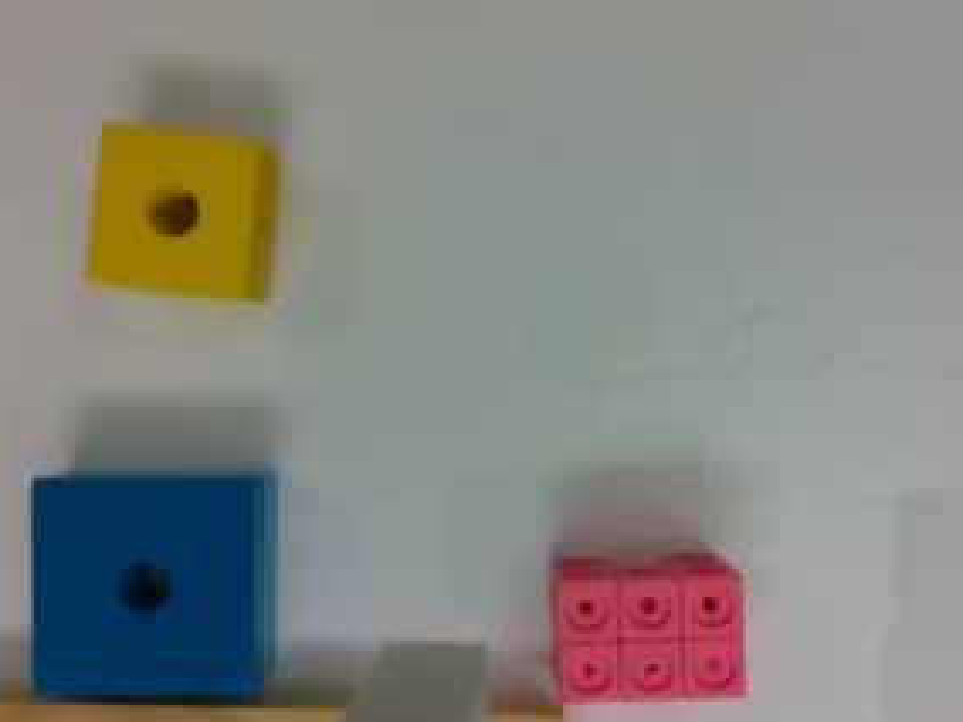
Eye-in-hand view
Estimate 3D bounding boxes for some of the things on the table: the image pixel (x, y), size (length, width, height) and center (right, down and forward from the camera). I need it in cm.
pink block: [584, 591]; [2.1, 2.0, 3.8]; [3.4, 7.8, 34.0] cm
pink block: [710, 588]; [2.0, 1.9, 3.9]; [7.2, 7.6, 33.9] cm
blue cube: [144, 584]; [7.2, 7.0, 3.0]; [-10.4, 7.1, 34.9] cm
yellow cube: [178, 211]; [5.2, 5.1, 2.9]; [-9.4, -4.6, 35.0] cm

